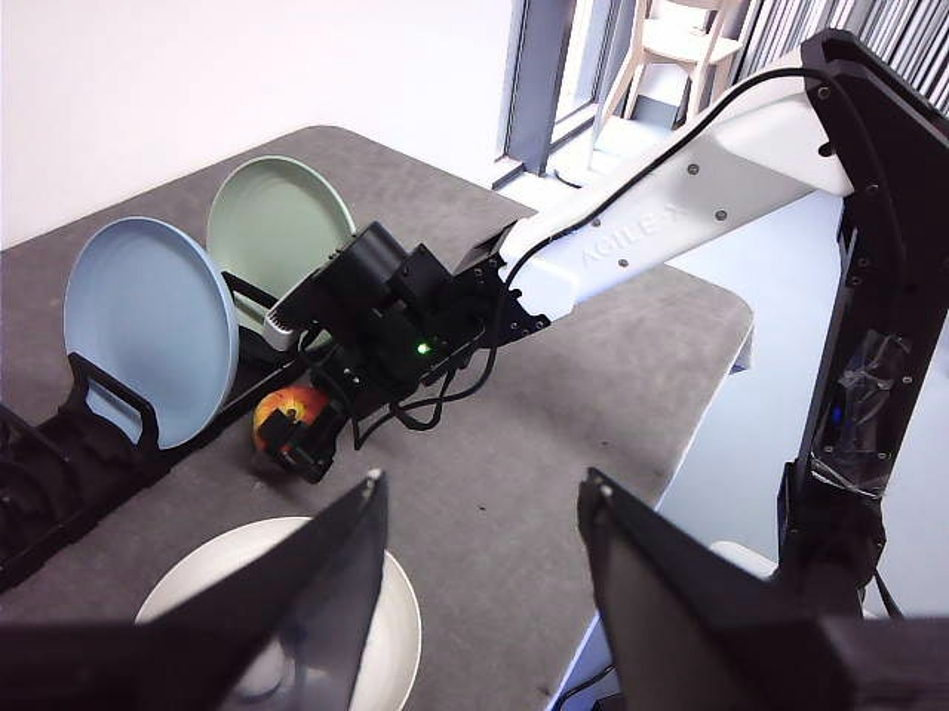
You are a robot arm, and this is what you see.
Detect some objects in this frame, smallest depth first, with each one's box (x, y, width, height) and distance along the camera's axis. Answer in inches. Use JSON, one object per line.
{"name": "white plate", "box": [136, 517, 285, 194], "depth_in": 19.4}
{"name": "black dish rack", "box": [0, 273, 307, 318], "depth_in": 21.8}
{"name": "light blue plate", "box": [64, 216, 175, 233], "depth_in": 23.9}
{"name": "light green plate", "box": [206, 156, 148, 177], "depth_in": 27.4}

